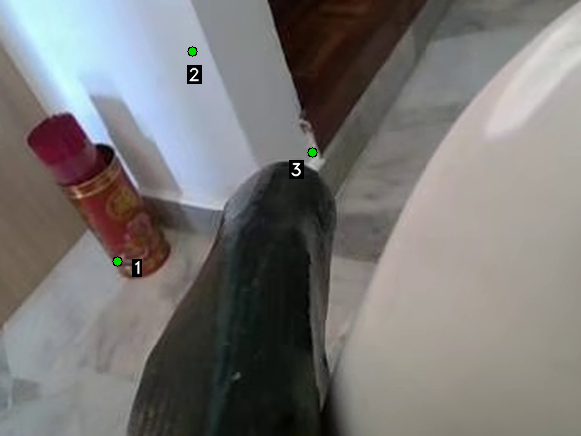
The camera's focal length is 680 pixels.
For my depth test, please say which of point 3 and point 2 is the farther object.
Comparing how far point 3 and point 2 are from the camera, the farther is point 3.
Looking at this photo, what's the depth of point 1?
Relative to the camera, point 1 sits at a depth of 1.182 m.
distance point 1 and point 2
The distance of point 1 from point 2 is about 0.434 m.
